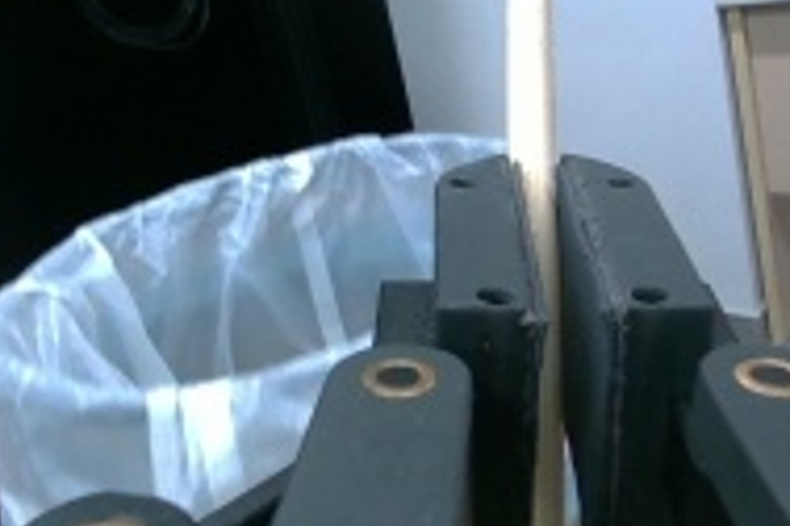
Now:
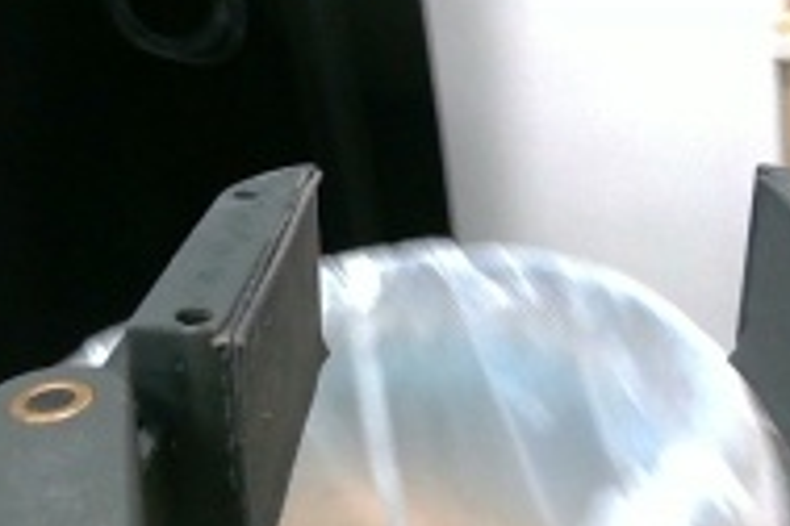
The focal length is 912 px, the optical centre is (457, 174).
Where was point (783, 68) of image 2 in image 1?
[724, 13]
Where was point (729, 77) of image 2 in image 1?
[674, 26]
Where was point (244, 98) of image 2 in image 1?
[216, 81]
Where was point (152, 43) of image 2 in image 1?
[124, 33]
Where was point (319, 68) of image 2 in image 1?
[286, 47]
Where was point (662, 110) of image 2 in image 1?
[615, 63]
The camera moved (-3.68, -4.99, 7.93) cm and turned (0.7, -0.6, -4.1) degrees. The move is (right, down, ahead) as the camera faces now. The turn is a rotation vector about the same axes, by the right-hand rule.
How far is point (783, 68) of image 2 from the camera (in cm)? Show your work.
Match in image 1: (724, 13)
Lens distortion: small
Without the rotation = (724, 13) rotated by (-0.7, 0.6, 4.1) degrees = (744, 44)
Parallax in x = 744 - 783 = -39 px
Pixels from centre = 744 - 457 = 287 px
Depth = (focal length * move right - pixels from centre * move ahead) / parallax = (912 * (-3.68) - 287 * 7.93) / (-39) = (-3356.16 - 2275.91) / (-39) = -5632.07 / (-39) = 144.4 cm
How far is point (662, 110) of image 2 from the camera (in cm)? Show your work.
Match in image 1: (615, 63)
Lens distortion: small
Without the rotation = (615, 63) rotated by (-0.7, 0.6, 4.1) degrees = (632, 86)
Parallax in x = 632 - 662 = -30 px
Pixels from centre = 632 - 457 = 175 px
Depth = (focal length * move right - pixels from centre * move ahead) / parallax = (912 * (-3.68) - 175 * 7.93) / (-30) = (-3356.16 - 1387.75) / (-30) = -4743.91 / (-30) = 158.1 cm
